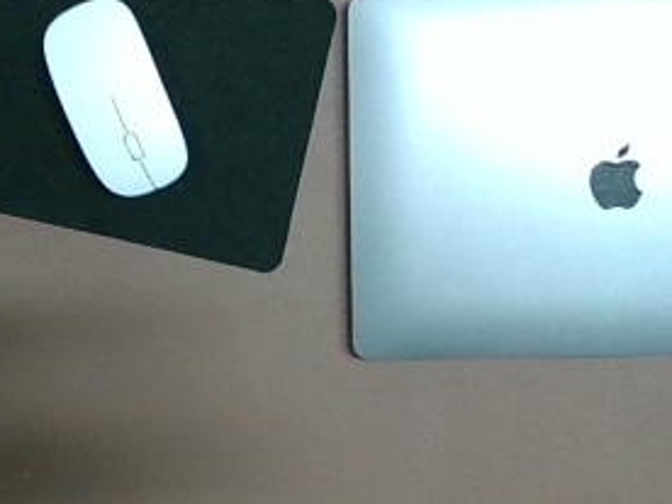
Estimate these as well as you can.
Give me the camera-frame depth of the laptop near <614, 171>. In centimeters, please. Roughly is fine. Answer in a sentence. Along the camera's viewing axis, the laptop near <614, 171> is 55 centimeters out.
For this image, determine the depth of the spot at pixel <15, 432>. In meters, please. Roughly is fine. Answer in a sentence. The distance from the camera to the spot at pixel <15, 432> is 0.56 meters.
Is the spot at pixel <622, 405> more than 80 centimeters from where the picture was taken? no
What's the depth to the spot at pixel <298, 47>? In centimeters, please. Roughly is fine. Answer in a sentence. The spot at pixel <298, 47> lies at roughly 54 centimeters from the camera.
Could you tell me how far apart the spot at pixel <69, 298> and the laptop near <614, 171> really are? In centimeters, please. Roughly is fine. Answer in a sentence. The actual distance between the spot at pixel <69, 298> and the laptop near <614, 171> is close to 33 centimeters.
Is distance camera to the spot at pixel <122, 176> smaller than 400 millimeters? no
